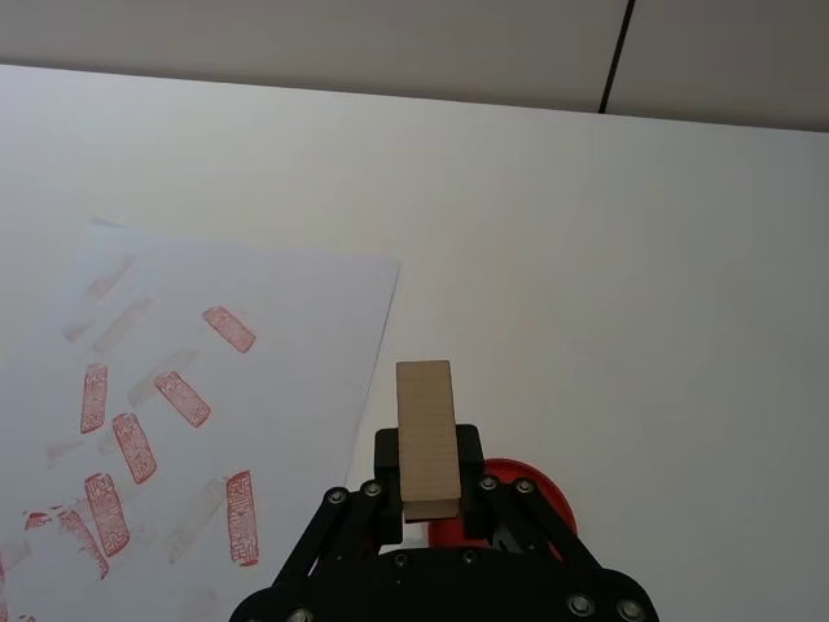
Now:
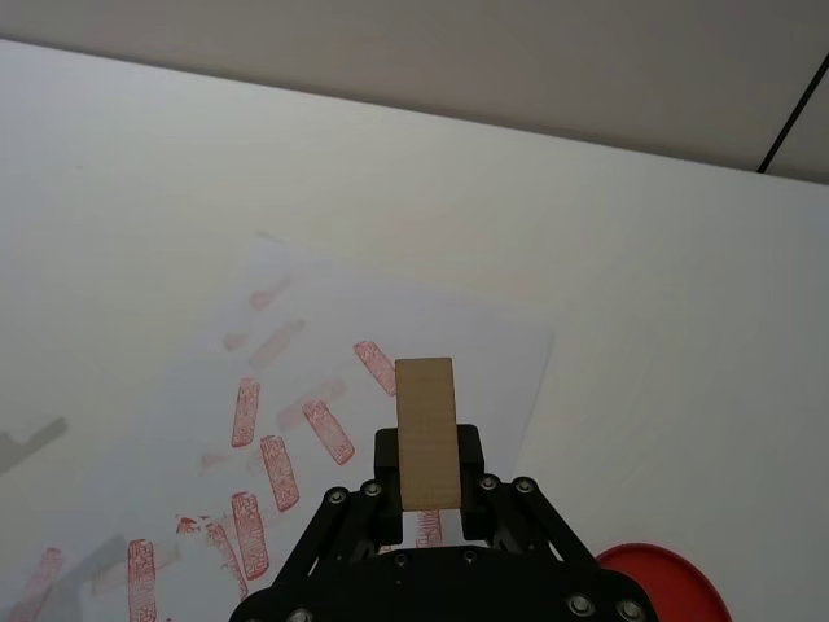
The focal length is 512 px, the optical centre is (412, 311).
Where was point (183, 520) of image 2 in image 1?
[32, 515]
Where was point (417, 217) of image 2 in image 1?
[258, 181]
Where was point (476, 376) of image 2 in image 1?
[325, 320]
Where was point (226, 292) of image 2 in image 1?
[64, 284]
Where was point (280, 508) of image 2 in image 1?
[137, 481]
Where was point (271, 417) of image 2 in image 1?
[121, 397]
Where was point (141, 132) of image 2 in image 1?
out of view
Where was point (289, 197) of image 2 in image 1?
[125, 181]
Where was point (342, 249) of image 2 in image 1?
[184, 223]
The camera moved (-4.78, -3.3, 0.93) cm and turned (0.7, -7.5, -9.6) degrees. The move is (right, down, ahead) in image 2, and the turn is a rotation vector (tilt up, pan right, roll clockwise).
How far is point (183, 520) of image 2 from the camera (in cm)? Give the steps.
Match in image 1: (32, 515)
Lens distortion: small
With the camera's turn undone = (32, 515) rotated by (-0.7, 7.5, 9.6) degrees = (100, 449)
Parallax in x = 100 − 183 = -83 px
Pixels from centre = 100 − 412 = -312 px
Depth = (focal length × move right − pixels from centre × move ahead) ÷ parallax = (512 × (-4.78) − (-312) × 0.93) ÷ (-83) = (-2447.36 − (-290.16)) ÷ (-83) = -2157.2 ÷ (-83) = 26.0 cm
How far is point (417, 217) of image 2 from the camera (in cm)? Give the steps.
Match in image 1: (258, 181)
Lens distortion: small
With the camera's turn undone = (258, 181) rotated by (-0.7, 7.5, 9.6) degrees = (351, 173)
Parallax in x = 351 − 417 = -66 px
Pixels from centre = 351 − 412 = -61 px
Depth = (focal length × move right − pixels from centre × move ahead) ÷ parallax = (512 × (-4.78) − (-61) × 0.93) ÷ (-66) = (-2447.36 − (-56.73)) ÷ (-66) = -2390.63 ÷ (-66) = 36.2 cm
